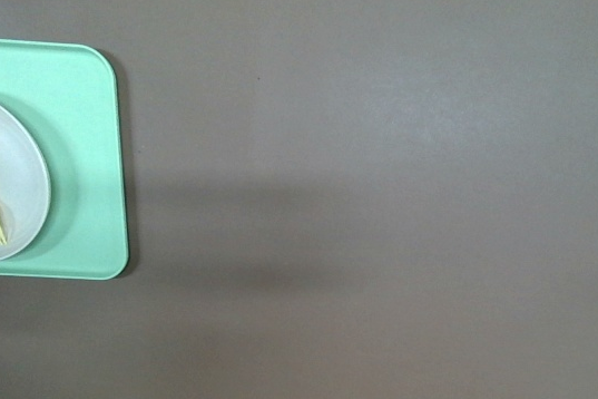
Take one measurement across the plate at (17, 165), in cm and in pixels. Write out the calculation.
Real span: about 15.2 cm
Edge pixels: (19, 122), (19, 251)
Apparent span = 251 - 122 = 129 px
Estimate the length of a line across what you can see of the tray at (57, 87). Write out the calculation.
Real span: about 26.9 cm
Edge pixels: (58, 44), (58, 276)
Apparent span = 276 - 44 = 232 px
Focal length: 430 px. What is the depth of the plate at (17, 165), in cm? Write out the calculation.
Distance from the camera = focal length * real span / apparent span = 430 * 15.2 / 129 = 50.7 cm
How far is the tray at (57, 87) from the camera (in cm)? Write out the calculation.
Distance from the camera = focal length * real span / apparent span = 430 * 26.9 / 232 = 49.9 cm
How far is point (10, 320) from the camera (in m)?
0.551
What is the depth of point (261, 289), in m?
0.542
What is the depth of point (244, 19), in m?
0.463
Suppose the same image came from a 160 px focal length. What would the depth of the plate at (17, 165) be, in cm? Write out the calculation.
Distance from the camera = focal length * real span / apparent span = 160 * 15.2 / 129 = 18.9 cm
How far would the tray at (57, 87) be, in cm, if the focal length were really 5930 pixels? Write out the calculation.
Distance from the camera = focal length * real span / apparent span = 5930 * 26.9 / 232 = 687.6 cm
